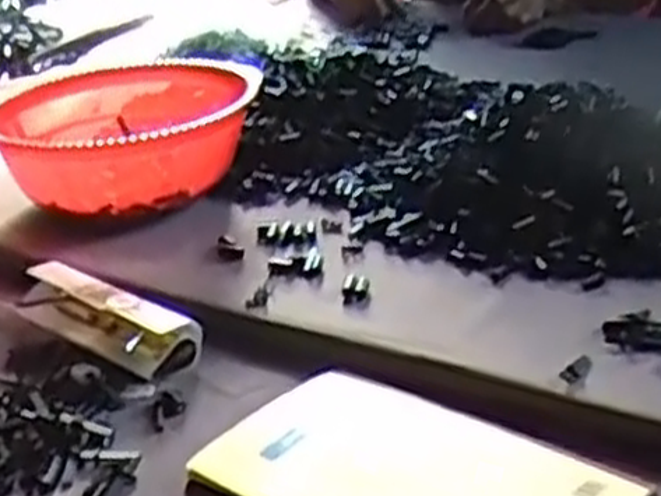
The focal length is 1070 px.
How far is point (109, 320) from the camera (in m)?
0.710
